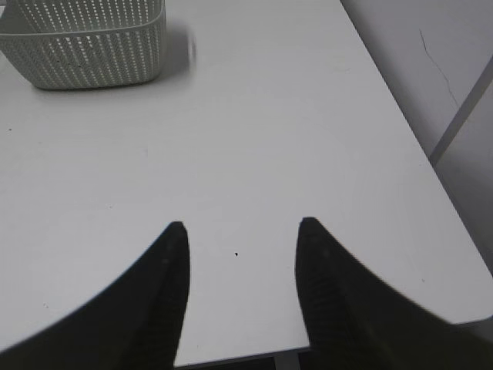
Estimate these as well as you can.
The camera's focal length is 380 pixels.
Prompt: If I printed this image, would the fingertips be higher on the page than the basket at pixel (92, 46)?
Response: no

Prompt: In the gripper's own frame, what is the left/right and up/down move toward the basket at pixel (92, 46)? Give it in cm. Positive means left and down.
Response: +17.4, -2.1

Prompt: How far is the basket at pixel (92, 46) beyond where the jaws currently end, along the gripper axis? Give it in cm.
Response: 37.7

